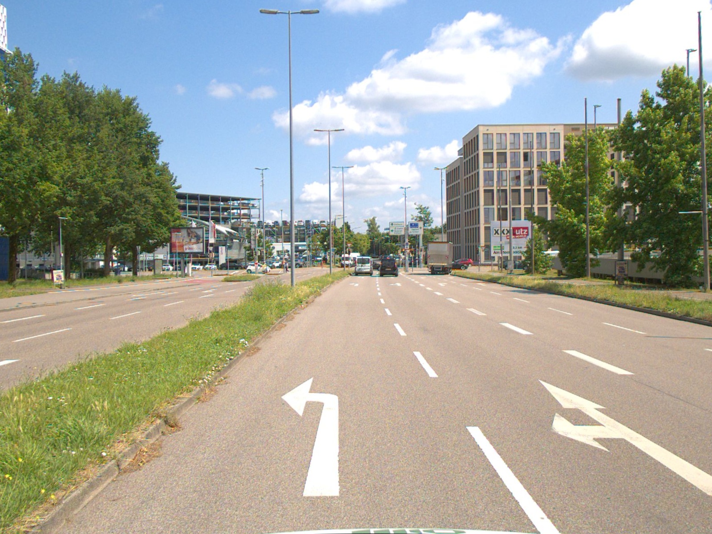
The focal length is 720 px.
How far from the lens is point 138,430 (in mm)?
6069

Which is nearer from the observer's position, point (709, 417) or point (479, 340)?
point (709, 417)

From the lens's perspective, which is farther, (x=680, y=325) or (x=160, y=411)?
(x=680, y=325)

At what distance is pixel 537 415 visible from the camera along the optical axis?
7454 mm

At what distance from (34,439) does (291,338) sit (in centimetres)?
987

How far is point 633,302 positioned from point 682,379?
1645 centimetres

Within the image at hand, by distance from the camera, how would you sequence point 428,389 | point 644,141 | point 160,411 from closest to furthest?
point 160,411, point 428,389, point 644,141

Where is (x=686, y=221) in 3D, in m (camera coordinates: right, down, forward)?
(16.06, -2.08, 34.54)

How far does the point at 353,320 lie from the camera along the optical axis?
19881mm

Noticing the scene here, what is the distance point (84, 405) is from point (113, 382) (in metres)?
1.77

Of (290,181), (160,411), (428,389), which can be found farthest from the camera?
(290,181)

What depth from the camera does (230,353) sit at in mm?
10935

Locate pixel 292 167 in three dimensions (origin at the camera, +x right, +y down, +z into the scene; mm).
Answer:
(-2852, -4215, 32167)

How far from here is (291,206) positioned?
32.1 metres

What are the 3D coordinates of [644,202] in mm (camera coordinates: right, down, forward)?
(14481, -3083, 35804)

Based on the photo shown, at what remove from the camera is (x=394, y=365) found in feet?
36.7

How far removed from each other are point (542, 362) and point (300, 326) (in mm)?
7971

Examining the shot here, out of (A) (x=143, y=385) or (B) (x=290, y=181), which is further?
(B) (x=290, y=181)

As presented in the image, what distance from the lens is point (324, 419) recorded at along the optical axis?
7240mm

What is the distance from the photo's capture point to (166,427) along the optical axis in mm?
6538

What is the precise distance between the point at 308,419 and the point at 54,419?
2458 millimetres

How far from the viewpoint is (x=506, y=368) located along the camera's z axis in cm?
1091

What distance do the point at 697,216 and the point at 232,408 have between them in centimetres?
3222
